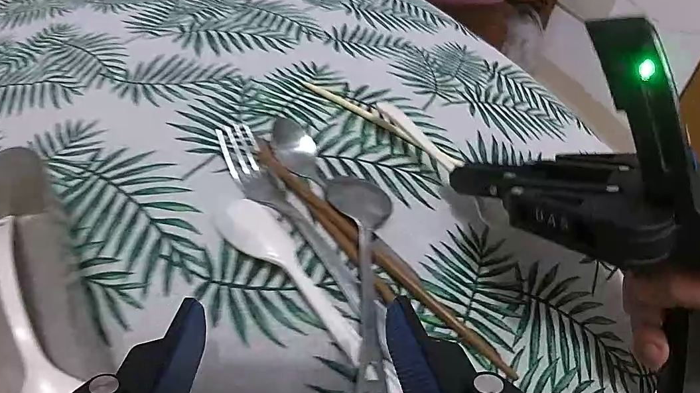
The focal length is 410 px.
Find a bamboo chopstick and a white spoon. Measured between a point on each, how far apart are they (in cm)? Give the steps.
Bamboo chopstick: pixel (329, 217), depth ≈ 24.2 cm
White spoon: pixel (248, 223), depth ≈ 22.0 cm
Offset in the image plane ≈ 4.5 cm
Depth offset = 24.2 - 22.0 = 2.2 cm
Total distance = √(offset in the image plane² + depth offset²) = √(4.5² + 2.2²) = 5.0 cm
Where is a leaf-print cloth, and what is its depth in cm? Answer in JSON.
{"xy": [115, 71], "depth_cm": 32.7}
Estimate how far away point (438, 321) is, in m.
0.210
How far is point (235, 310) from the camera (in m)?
0.202
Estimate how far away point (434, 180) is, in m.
0.282
